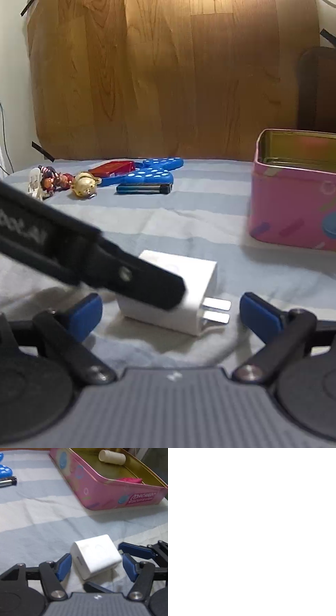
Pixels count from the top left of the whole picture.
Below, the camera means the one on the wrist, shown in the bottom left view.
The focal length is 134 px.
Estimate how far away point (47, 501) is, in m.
0.217
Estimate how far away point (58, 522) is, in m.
0.198
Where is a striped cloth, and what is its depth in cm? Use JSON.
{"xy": [19, 521], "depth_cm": 17.0}
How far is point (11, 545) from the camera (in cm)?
14.2
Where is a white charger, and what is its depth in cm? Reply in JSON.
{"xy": [97, 556], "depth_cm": 15.8}
